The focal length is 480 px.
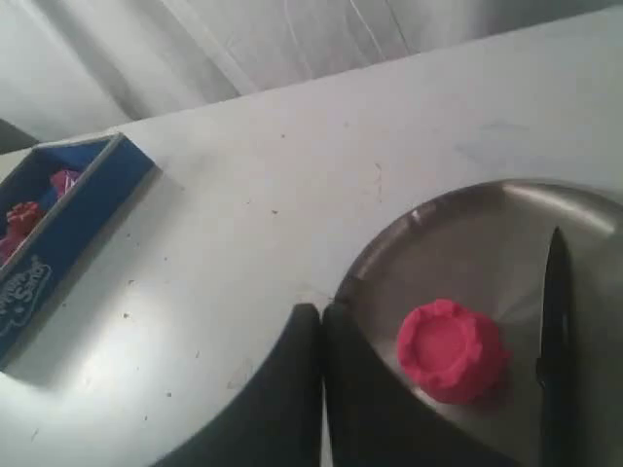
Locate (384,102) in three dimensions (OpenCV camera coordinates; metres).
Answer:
(0.097, -0.144, 0.631)

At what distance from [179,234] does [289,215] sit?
7.46 inches

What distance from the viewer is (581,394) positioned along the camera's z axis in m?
0.292

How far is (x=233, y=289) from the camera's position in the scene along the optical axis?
53.3 cm

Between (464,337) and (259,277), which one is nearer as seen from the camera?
(464,337)

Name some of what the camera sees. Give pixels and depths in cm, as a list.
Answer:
- blue box (89, 229): 76.5 cm

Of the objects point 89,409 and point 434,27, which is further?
point 434,27

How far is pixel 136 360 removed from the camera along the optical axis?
535mm

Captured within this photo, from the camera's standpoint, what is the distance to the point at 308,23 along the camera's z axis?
2.563 ft

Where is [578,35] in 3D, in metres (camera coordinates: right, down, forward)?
(0.290, -0.191, 0.523)

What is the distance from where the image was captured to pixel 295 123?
71.6 centimetres

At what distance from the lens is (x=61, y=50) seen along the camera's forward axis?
1.112m

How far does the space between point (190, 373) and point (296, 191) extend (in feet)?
0.797

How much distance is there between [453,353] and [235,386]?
0.695 feet

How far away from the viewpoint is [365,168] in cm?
55.7

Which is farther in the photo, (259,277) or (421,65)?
(421,65)

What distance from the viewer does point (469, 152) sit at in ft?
1.599

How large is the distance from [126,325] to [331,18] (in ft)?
1.761
